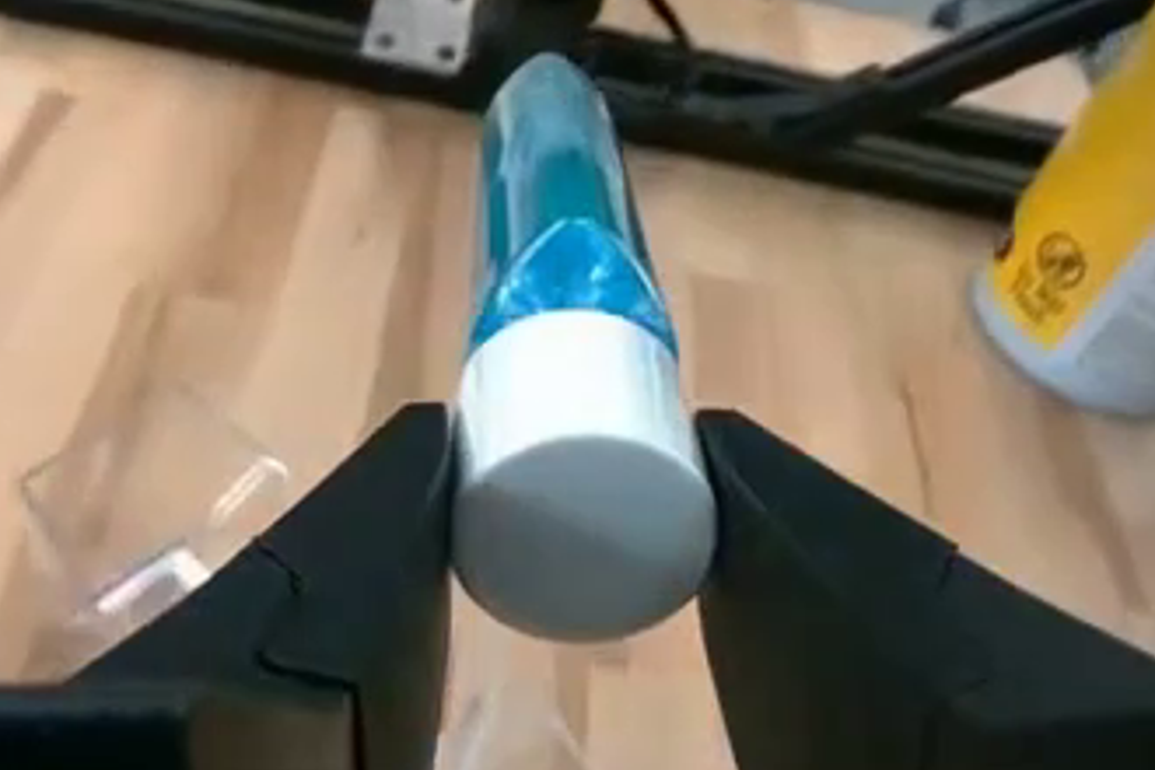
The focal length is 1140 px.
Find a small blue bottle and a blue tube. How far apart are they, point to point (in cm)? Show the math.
Small blue bottle: at (582, 495), depth ~ 9.1 cm
Blue tube: at (561, 225), depth ~ 12.0 cm
Difference across the image ~ 2.2 cm
Depth difference = 12.0 - 9.1 = 2.9 cm
Distance = sqrt(difference across the image**2 + depth difference**2) = sqrt(2.2**2 + 2.9**2) = 3.6 cm
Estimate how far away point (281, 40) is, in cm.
55.6
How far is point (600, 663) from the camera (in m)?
0.38
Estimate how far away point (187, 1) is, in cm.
56.7
